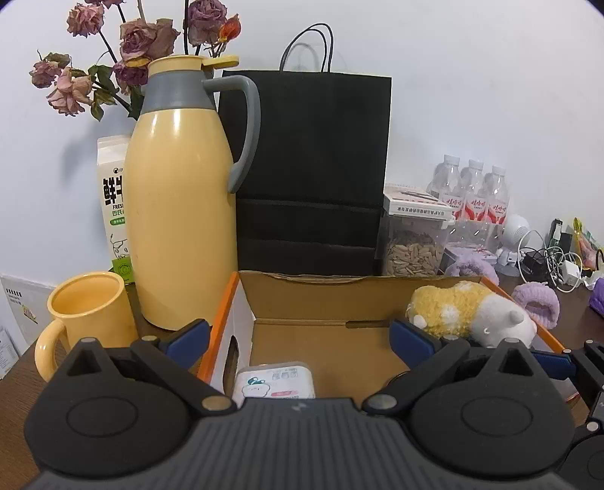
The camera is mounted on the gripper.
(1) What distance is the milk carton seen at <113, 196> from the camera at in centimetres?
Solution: 34.1 centimetres
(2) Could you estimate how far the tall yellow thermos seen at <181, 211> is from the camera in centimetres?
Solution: 26.5 centimetres
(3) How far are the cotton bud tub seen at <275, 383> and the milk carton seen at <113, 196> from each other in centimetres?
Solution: 34.3 centimetres
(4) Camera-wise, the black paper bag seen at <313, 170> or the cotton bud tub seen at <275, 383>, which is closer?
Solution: the cotton bud tub
